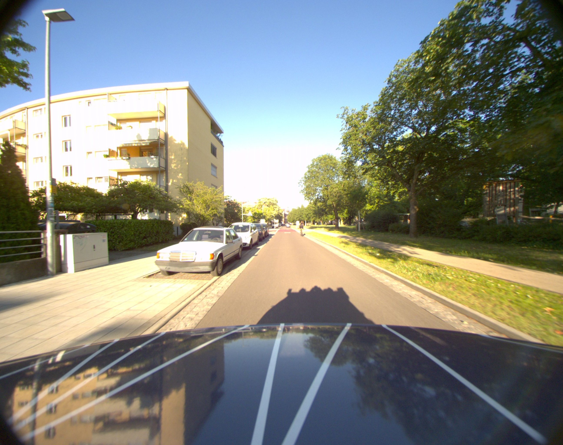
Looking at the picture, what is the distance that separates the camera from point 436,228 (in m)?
13.0

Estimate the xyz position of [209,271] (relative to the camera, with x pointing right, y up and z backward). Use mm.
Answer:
(-1932, -1221, -5195)

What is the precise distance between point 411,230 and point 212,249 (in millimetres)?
13241

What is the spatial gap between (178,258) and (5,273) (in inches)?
147

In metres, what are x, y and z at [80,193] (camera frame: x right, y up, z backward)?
(-12.44, 1.92, -12.18)

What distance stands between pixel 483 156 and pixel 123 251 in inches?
822

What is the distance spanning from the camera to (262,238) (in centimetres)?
1694

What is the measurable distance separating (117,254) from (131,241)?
861mm

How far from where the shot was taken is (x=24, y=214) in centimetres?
539

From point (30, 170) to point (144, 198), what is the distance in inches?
999

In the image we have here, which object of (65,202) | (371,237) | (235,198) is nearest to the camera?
(65,202)

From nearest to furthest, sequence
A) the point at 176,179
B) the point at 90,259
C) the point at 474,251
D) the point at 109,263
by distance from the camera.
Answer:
the point at 90,259 < the point at 109,263 < the point at 474,251 < the point at 176,179

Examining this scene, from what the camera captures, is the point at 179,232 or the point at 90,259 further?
the point at 179,232

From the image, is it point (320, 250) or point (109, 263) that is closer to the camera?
point (109, 263)

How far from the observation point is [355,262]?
8.09m

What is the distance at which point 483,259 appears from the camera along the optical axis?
6.88 meters

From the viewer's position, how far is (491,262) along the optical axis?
6650 mm

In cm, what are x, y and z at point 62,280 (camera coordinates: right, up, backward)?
(-602, -151, -540)

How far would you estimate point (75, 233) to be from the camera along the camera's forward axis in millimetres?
6162

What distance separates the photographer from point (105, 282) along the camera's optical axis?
17.5ft

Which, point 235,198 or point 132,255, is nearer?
point 132,255

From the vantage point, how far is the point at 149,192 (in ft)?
36.8

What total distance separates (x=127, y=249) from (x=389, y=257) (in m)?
12.3
